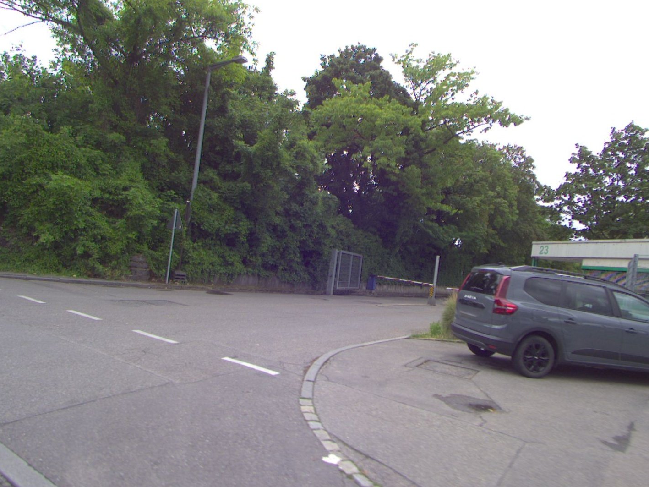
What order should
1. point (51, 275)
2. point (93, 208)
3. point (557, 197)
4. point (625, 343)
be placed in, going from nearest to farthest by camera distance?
point (625, 343), point (51, 275), point (93, 208), point (557, 197)

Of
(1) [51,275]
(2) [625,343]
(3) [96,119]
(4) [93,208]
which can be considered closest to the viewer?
(2) [625,343]

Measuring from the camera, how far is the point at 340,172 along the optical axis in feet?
94.5

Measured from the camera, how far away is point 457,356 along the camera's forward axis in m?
8.06

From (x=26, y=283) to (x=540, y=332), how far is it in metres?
12.1

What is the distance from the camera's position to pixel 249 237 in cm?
2004

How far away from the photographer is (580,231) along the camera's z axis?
32415mm

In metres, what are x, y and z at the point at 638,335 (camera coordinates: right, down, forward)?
(4.98, 1.41, 7.05)

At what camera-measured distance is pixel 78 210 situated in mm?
13727

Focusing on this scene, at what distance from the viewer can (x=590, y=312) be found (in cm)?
698

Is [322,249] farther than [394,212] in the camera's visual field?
No

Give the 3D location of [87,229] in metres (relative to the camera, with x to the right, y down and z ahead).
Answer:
(-7.33, -0.41, 14.10)

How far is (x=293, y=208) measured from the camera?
853 inches

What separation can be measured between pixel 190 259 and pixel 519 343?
1289 centimetres

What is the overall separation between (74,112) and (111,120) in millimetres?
1255

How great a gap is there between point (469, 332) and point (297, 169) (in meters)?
13.2

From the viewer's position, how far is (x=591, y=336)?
273 inches

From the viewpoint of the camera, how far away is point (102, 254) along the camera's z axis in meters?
14.3

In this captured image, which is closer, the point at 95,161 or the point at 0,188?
the point at 0,188

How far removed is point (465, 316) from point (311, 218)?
13999 mm

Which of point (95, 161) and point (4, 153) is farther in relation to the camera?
point (95, 161)

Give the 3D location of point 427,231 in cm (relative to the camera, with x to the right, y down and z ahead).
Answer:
(771, -88, 3392)

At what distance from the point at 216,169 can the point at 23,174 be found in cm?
799
